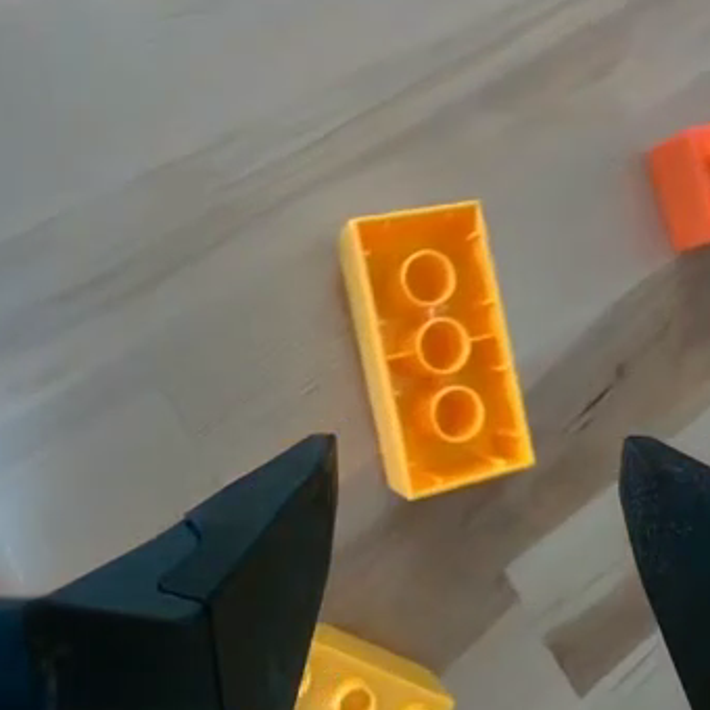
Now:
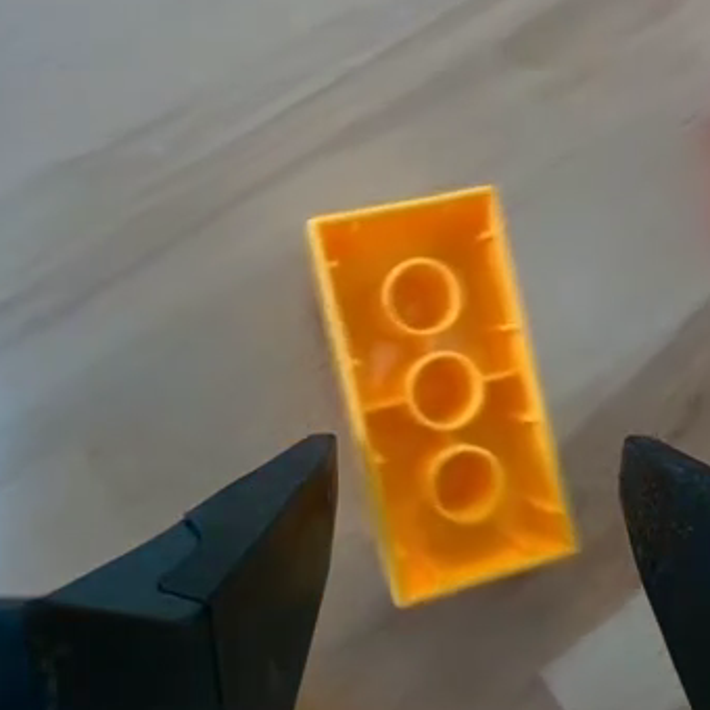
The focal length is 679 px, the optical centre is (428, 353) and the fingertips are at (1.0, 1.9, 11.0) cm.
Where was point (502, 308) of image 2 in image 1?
[484, 288]
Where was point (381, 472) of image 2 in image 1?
[396, 403]
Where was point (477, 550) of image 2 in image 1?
[462, 463]
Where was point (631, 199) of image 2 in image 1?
[574, 213]
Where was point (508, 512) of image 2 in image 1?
[485, 435]
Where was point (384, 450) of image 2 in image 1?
[400, 387]
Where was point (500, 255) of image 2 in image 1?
[483, 250]
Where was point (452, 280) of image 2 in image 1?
[449, 267]
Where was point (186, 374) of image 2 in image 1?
[239, 335]
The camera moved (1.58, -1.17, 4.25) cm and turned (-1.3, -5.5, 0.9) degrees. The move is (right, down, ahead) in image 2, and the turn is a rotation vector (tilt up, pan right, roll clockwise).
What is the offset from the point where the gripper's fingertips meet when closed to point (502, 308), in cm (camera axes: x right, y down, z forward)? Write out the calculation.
Match in image 1: (484, 288)
Lens distortion: small
Corrected for the turn = (484, 288) rotated by (1.3, 5.5, -0.9) degrees = (549, 270)
Disparity in x = 549 - 502 = 47 px
Pixels from centre = 549 - 428 = 121 px
Depth = (focal length × move right - pixels from centre × move ahead) / disparity = (679 × 1.58 - 121 × 4.25) / 47 = (1072.82 - 514.25) / 47 = 558.57 / 47 = 11.9 cm
Right of the camera = (x - centre x) × depth / focal length = (502 - 428) × 11.9 / 679 = 1.3 cm
Down from the camera = (y - centre y) × depth / focal length = (308 - 353) × 11.9 / 679 = -0.8 cm
Offset = (right, down, depth) - fingertips = (1.3, -0.8, 11.9) - (1.0, 1.9, 11.0) = (0.3, -2.7, 0.9) cm
Between the fingers? no
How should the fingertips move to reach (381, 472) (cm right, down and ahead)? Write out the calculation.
Match in image 1: (396, 403)
Lens distortion: small
Corrected for the turn = (396, 403) rotated by (1.3, 5.5, -0.9) degrees = (462, 388)
Disparity in y = 388 - 472 = -84 px
Pixels from centre = 388 - 353 = 35 px
Depth = (focal length × move down - pixels from centre × move ahead) / disparity = (679 × (-1.17) - 35 × 4.25) / (-84) = (-794.43 - 148.75) / (-84) = -943.18 / (-84) = 11.2 cm
Right of the camera = (x - centre x) × depth / focal length = (381 - 428) × 11.2 / 679 = -0.8 cm
Down from the camera = (y - centre y) × depth / focal length = (472 - 353) × 11.2 / 679 = 2.0 cm
Offset = (right, down, depth) - fingertips = (-0.8, 2.0, 11.2) - (1.0, 1.9, 11.0) = (-1.8, 0.1, 0.2) cm
Between the fingers? yes
